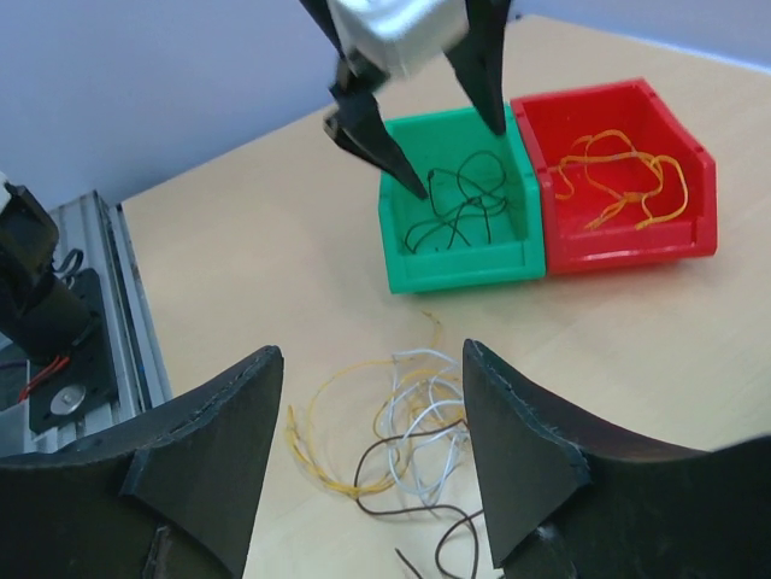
[request] From the jaws, how far left or right is the green plastic bin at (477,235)?
[reply] right 3.5 inches
[request] What is the remaining forward travel for the fingers to reach the green plastic bin?
[reply] 9.4 inches
